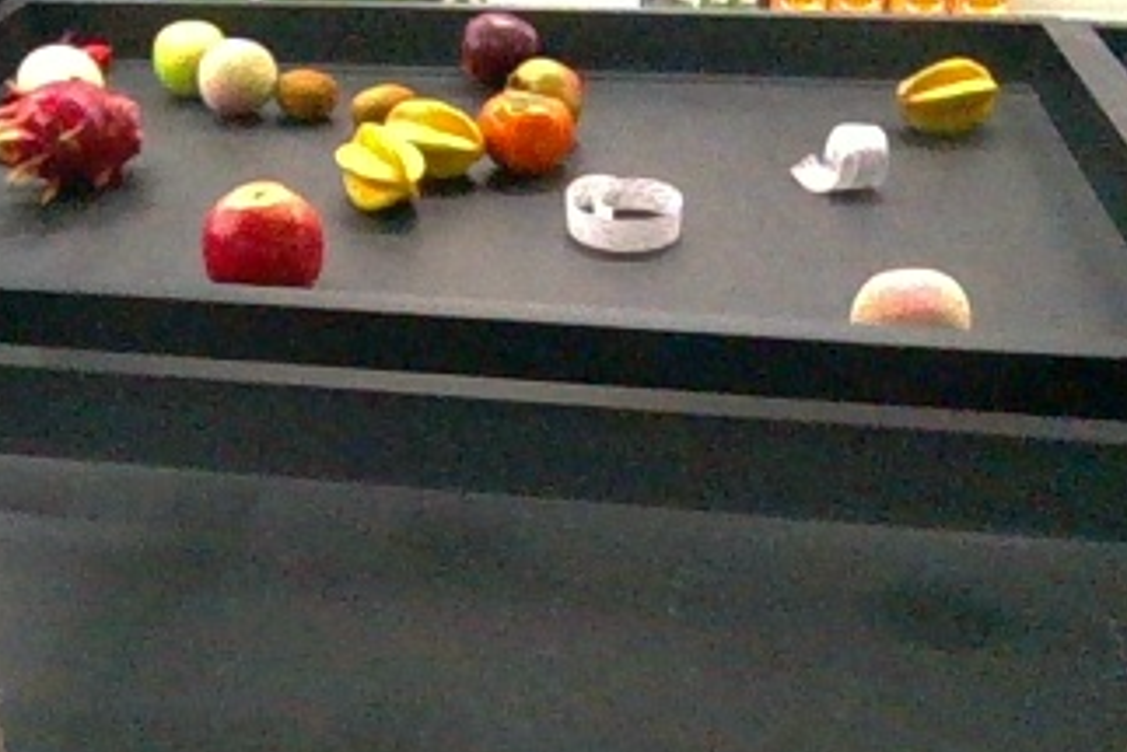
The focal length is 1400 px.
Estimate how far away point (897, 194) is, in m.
1.20
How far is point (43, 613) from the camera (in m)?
0.76
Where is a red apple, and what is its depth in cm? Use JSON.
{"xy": [264, 229], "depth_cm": 103.6}
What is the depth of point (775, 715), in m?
0.68
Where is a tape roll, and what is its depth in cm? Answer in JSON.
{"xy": [621, 218], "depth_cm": 113.9}
